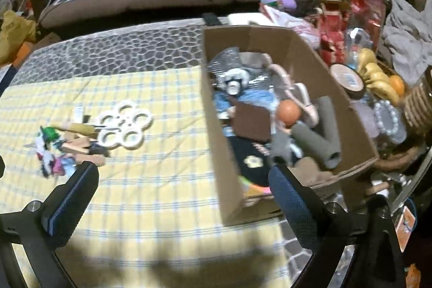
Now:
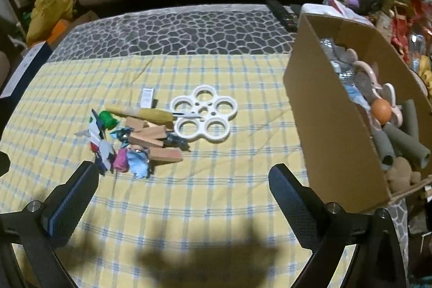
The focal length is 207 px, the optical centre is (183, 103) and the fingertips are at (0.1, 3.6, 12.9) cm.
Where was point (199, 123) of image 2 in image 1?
[118, 133]
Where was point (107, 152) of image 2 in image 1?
[48, 160]
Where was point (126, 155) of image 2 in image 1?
[61, 162]
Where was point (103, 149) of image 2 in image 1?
[46, 157]
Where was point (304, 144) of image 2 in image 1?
[210, 148]
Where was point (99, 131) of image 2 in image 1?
[44, 143]
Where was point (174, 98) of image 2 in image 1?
[101, 113]
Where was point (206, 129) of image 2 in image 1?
[123, 139]
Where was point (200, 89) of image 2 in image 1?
[123, 104]
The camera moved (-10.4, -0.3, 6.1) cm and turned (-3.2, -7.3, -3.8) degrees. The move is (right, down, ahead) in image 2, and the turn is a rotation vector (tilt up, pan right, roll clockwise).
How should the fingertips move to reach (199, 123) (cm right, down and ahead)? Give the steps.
In image 1: (118, 133)
Lens distortion: too large to triangulate
Depth ~ 32.6 cm
Right of the camera = (x - centre x) * depth / focal length = (199 - 183) * 32.6 / 207 = 2.5 cm
Down from the camera = (y - centre y) * depth / focal length = (123 - 103) * 32.6 / 207 = 3.1 cm
From the fingertips = (right, down, depth) - fingertips = (2.5, 3.1, 32.6) - (0.1, 3.6, 12.9) = (2.4, -0.5, 19.7) cm
Between the fingers? no
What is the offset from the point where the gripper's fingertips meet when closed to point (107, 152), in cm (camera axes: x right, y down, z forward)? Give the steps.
In image 1: (48, 160)
Lens distortion: too large to triangulate
Depth ~ 29.8 cm
Right of the camera ~ -11.7 cm
Down from the camera ~ 7.6 cm
From the fingertips = (right, down, depth) - fingertips = (-11.7, 7.6, 29.8) - (0.1, 3.6, 12.9) = (-11.8, 4.0, 16.9) cm
Between the fingers? no
